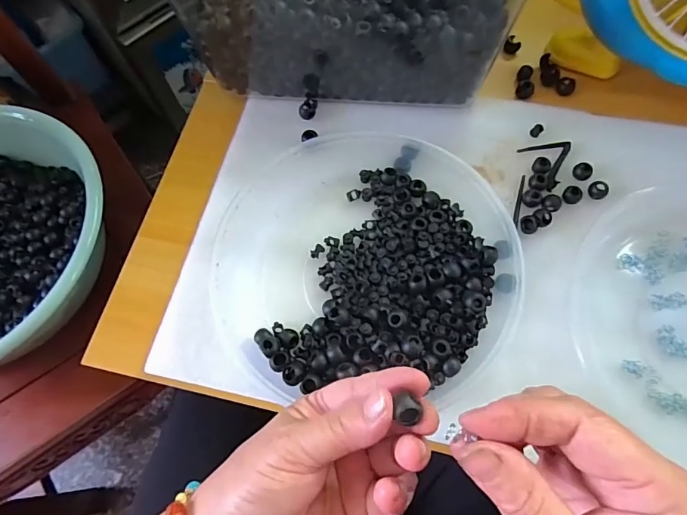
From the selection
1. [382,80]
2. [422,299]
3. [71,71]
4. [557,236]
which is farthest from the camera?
[71,71]

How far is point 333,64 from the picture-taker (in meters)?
0.398

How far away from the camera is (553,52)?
1.522 feet

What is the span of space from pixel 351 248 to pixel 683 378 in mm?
267

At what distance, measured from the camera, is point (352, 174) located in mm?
395

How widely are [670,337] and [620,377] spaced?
5.2 centimetres

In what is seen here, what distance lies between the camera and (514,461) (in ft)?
0.547

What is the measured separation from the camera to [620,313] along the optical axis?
343mm

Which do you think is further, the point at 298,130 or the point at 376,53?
the point at 298,130

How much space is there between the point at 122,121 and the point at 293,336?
1.107 metres

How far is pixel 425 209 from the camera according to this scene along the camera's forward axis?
37.5 centimetres

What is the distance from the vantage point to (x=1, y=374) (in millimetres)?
481

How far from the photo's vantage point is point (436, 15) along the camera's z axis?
1.192ft

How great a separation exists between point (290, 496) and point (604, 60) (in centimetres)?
49.3

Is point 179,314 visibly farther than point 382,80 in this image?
No

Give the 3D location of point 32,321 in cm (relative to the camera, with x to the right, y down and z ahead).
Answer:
(-26.8, 5.5, 37.9)

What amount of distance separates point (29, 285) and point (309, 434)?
38.7cm

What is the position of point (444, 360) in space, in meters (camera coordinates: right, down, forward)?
(0.073, 0.075, 0.314)

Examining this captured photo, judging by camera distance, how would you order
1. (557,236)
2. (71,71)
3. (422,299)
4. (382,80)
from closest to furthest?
(422,299)
(557,236)
(382,80)
(71,71)

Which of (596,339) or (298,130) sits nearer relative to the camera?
(596,339)

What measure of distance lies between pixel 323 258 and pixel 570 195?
22.2 centimetres

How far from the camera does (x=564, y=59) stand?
0.460 metres

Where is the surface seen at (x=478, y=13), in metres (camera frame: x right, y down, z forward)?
(0.114, -0.205, 0.363)
